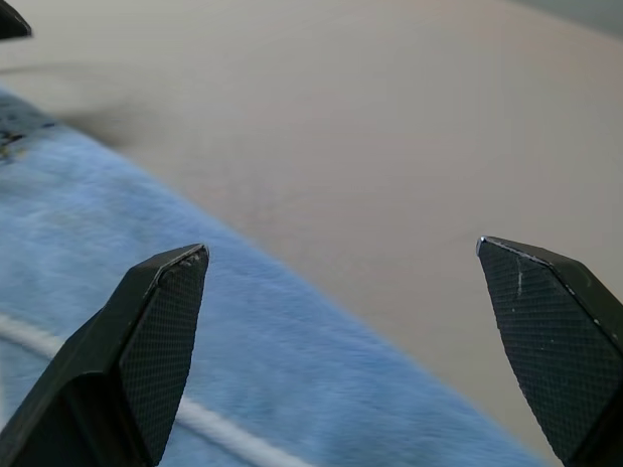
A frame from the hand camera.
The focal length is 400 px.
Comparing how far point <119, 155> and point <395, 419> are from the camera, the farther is point <119, 155>.
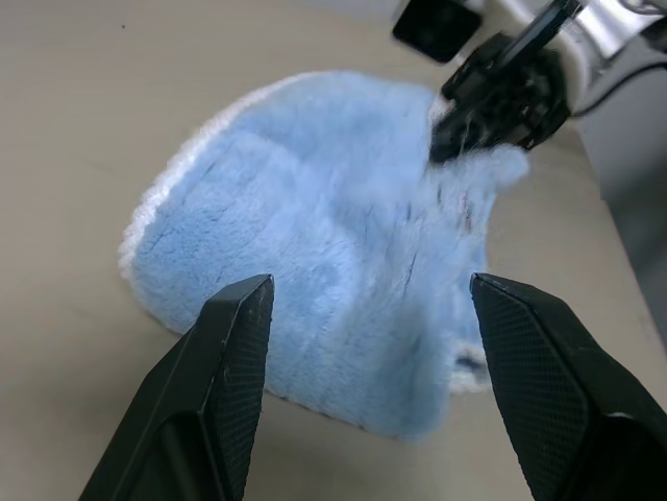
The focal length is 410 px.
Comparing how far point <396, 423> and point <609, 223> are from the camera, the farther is point <609, 223>.
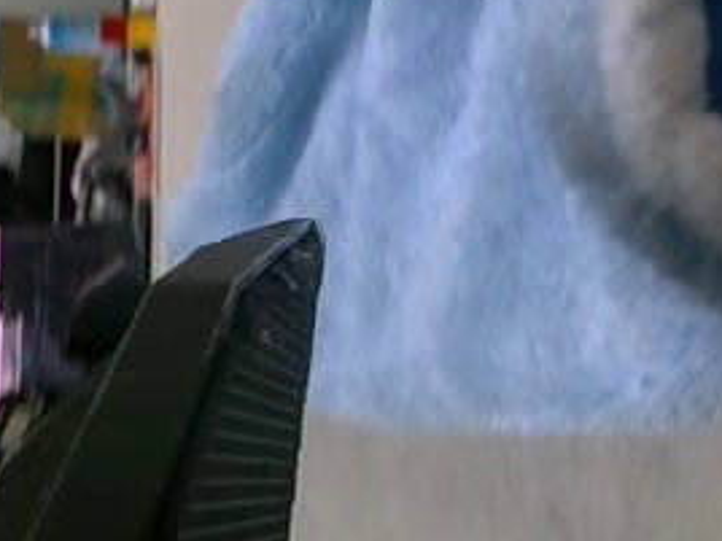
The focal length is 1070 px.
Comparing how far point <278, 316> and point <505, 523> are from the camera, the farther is point <505, 523>.
